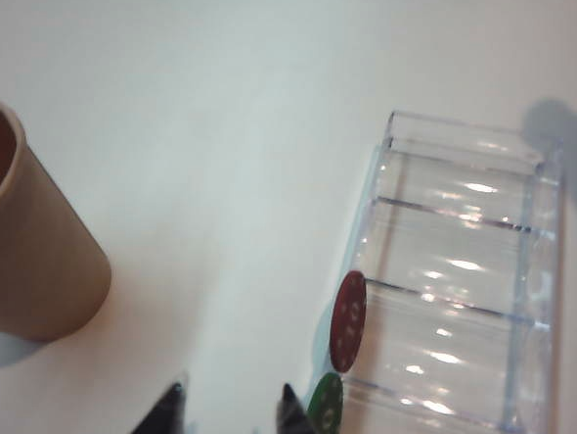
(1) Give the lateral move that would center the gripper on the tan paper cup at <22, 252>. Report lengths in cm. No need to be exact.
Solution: 7 left
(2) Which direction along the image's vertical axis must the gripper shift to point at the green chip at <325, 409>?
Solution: down
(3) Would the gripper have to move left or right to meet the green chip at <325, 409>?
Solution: right
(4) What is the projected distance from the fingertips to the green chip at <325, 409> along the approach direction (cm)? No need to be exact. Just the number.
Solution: 4
